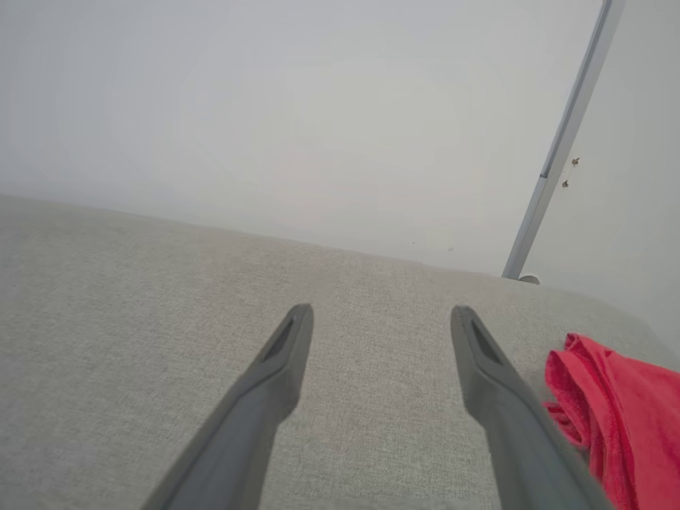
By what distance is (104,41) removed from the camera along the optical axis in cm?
50.7

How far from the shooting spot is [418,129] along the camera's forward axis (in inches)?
19.81

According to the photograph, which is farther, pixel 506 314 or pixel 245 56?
pixel 245 56

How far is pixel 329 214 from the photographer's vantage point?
0.585 m

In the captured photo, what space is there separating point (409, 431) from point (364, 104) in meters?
0.430

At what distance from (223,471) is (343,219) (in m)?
0.530

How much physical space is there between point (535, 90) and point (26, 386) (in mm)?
600

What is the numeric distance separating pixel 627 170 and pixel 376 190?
0.436 m

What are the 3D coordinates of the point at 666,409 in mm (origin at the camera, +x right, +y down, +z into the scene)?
(203, 97, 194)

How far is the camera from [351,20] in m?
0.451

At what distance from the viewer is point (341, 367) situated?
25.6 centimetres

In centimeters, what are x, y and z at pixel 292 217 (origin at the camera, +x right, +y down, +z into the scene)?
(-7.8, -6.2, 59.7)

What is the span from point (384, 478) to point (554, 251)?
0.599m

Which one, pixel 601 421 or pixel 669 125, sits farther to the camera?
pixel 669 125

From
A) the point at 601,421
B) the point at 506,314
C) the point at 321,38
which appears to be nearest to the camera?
the point at 601,421

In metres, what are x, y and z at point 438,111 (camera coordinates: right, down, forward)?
(0.140, -0.205, 0.488)

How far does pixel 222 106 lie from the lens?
530 mm

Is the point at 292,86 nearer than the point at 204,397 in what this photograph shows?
No

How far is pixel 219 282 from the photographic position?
1.101 feet

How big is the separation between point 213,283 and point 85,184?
450 mm

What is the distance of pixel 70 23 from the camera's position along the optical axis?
1.638 ft

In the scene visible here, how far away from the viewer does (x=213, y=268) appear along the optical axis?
14.02 inches

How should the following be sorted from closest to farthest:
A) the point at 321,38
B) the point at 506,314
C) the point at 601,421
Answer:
the point at 601,421 < the point at 506,314 < the point at 321,38
